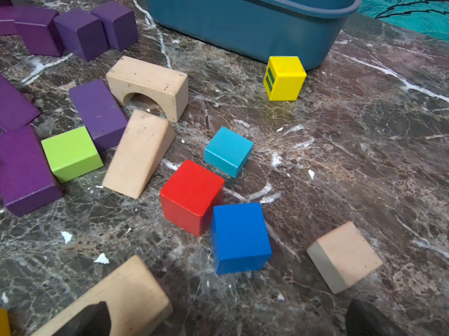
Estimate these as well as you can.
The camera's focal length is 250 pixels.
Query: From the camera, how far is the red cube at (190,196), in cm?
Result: ~14.5 centimetres
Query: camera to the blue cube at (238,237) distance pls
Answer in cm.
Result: ~13.5 centimetres
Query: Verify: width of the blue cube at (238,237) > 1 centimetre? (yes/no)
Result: yes
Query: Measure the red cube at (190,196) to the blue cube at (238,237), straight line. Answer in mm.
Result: ~36 millimetres
